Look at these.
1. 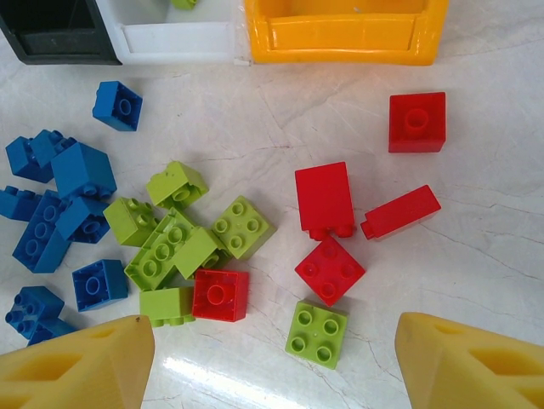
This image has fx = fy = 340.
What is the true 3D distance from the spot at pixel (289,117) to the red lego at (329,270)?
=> 11.7 centimetres.
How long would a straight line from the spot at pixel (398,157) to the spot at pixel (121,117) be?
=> 22.6 centimetres.
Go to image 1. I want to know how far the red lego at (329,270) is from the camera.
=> 20.6 centimetres.
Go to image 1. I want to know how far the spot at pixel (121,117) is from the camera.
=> 28.4 centimetres.
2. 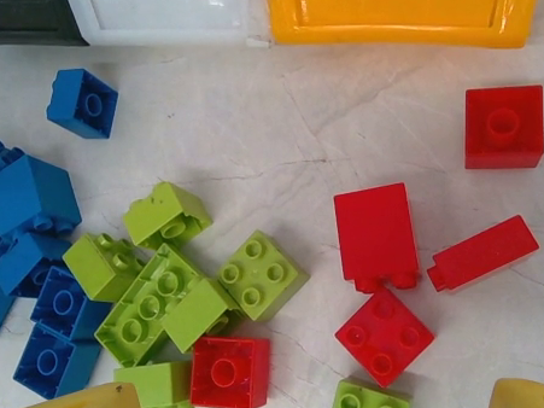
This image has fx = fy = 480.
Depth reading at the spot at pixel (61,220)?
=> 28.5 centimetres.
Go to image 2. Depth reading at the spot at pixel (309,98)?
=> 26.3 centimetres.
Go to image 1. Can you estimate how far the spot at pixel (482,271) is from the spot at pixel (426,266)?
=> 3.1 centimetres.
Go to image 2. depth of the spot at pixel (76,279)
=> 26.3 centimetres.
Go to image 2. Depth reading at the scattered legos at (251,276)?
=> 22.8 centimetres.
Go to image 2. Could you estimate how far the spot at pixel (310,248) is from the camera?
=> 24.1 centimetres.
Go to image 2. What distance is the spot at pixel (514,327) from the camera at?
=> 19.8 centimetres.
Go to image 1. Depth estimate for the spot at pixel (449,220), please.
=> 20.6 centimetres.
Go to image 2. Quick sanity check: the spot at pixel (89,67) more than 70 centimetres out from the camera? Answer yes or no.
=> No.
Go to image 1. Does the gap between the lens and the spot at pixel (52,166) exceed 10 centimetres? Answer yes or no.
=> Yes.
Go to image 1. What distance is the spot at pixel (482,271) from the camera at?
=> 19.6 centimetres.
